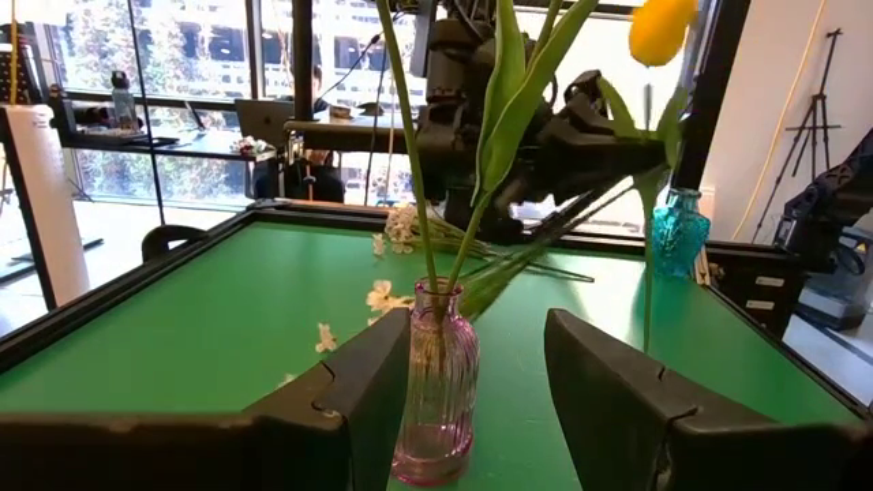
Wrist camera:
Please tell me how long the vase at (679, 225) is. Use centimetres. Roughly is fine. Digits only.
=> 13
